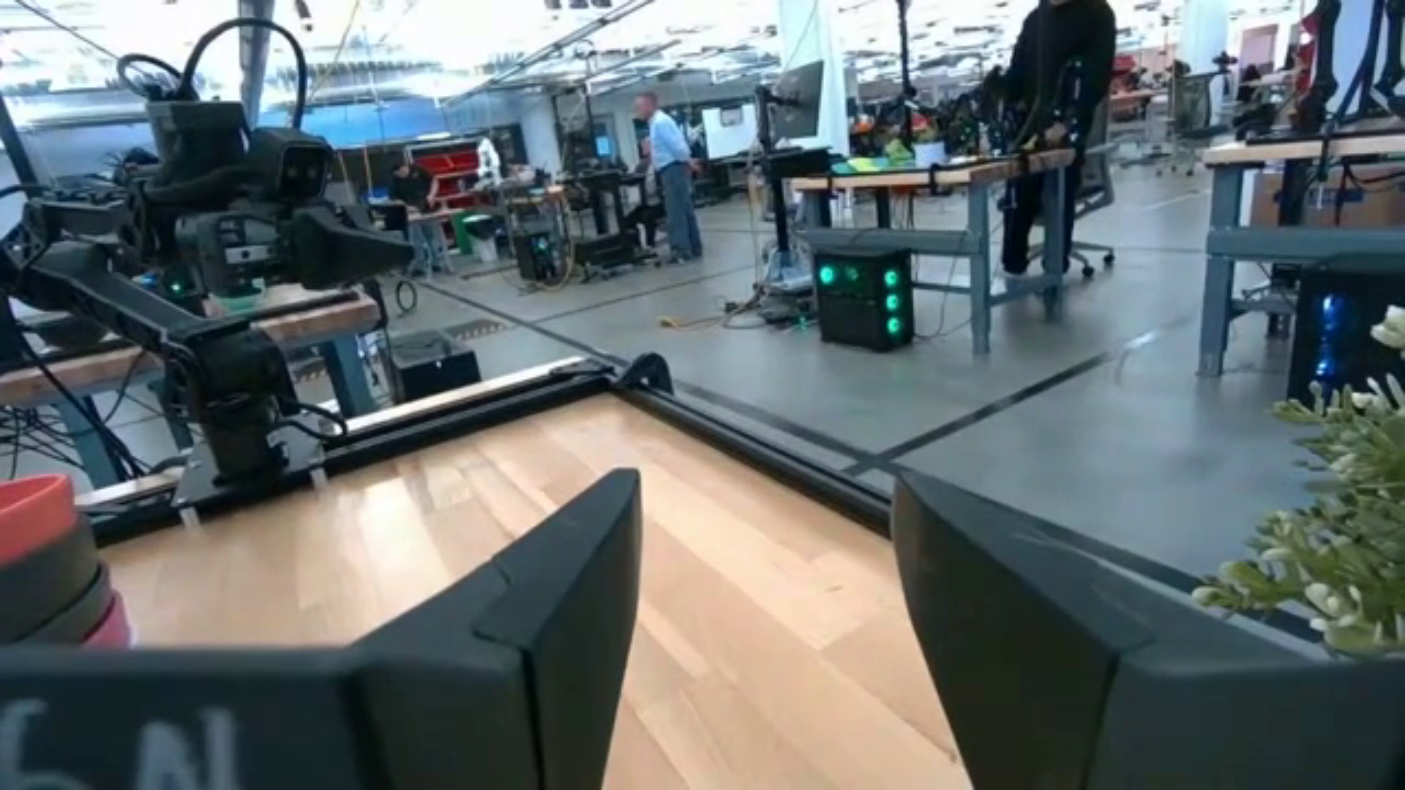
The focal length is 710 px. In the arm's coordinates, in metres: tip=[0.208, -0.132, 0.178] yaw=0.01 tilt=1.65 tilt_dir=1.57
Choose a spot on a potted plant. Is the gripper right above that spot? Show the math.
Potted plant: at (1340, 551)
Where the gripper would land: below the picture
Error right in the picture ≈ 0.135 m
Error up in the picture ≈ 0.050 m
Picture right, in the arm's axes = (cos(yaw), sin(yaw)) = (cos(0.01), sin(0.01)) = (1.000, 0.010)
Picture up, in the arm's axes = (-sin(yaw), cos(yaw)) = (-0.010, 1.000)
Move = error right × picture right + error up × picture up = 0.135 × (1.000, 0.010) + 0.050 × (-0.010, 1.000) = (0.135, 0.051) m
Target = tip + move = (0.208, -0.132) + (0.135, 0.051) = (0.343, -0.081) m
Length of the move = √(0.135² + 0.051²) = 0.144 m
Lined up (within 0.02 m)? 0.144 ≥ 0.02, so no
